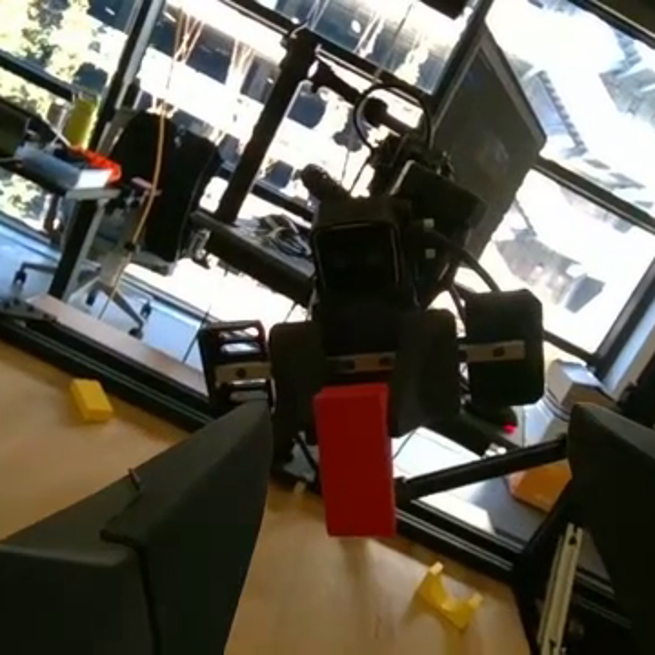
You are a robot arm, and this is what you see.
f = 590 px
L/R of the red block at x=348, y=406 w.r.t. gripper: left
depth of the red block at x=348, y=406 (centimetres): 28.8
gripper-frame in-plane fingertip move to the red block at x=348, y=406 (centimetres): left: 1.7, down: 7.7
